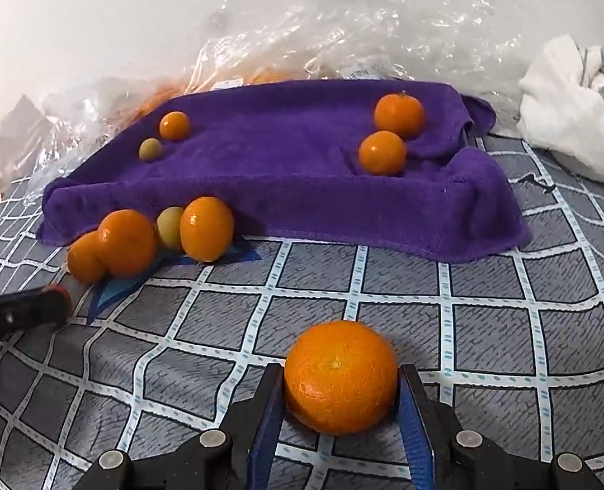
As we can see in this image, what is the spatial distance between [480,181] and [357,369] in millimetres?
114

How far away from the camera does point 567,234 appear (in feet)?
0.506

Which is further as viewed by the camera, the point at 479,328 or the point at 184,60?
the point at 184,60

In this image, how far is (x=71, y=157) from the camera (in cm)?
38.4

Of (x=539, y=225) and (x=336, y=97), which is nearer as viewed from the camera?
(x=539, y=225)

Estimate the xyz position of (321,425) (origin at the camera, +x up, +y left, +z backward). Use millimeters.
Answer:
(-56, -5, -97)

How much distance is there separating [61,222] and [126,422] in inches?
7.93

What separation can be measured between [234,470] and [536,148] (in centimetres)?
31.6

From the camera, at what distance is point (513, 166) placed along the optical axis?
22.4 cm

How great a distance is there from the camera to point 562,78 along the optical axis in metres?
0.207

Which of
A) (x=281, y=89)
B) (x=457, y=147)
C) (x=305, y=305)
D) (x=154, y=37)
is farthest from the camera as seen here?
(x=154, y=37)

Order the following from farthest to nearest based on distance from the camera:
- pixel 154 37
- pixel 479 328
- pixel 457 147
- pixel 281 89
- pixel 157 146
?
pixel 154 37 → pixel 281 89 → pixel 157 146 → pixel 457 147 → pixel 479 328

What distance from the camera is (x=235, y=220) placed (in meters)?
0.203

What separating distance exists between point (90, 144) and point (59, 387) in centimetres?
35.5

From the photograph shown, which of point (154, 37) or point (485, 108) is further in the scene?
point (154, 37)

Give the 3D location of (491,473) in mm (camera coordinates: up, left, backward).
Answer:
(-47, -39, -52)

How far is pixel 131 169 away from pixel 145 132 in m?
0.056

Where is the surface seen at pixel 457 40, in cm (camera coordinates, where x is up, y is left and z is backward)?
(26.0, -17.9, -33.9)

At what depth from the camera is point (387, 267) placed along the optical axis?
0.555 feet

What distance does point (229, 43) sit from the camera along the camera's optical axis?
42.2 cm

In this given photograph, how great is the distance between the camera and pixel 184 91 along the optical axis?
0.455 metres

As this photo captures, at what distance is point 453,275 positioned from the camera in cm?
15.9

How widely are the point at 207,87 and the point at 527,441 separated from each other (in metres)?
0.497
